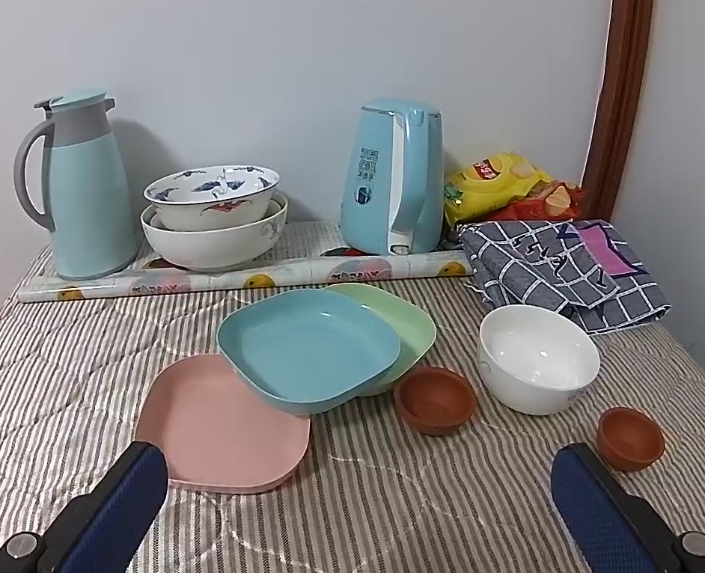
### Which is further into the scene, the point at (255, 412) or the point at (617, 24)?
It's the point at (617, 24).

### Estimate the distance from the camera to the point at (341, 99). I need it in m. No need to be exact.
Depth: 0.65 meters.

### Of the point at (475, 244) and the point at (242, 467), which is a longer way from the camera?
The point at (475, 244) lies farther out.

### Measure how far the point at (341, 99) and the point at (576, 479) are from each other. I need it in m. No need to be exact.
0.65 meters or so.

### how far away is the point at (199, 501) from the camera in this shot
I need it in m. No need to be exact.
The camera is 0.31 meters from the point at (199, 501).

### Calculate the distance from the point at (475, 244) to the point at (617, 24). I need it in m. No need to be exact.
It's about 0.53 meters.

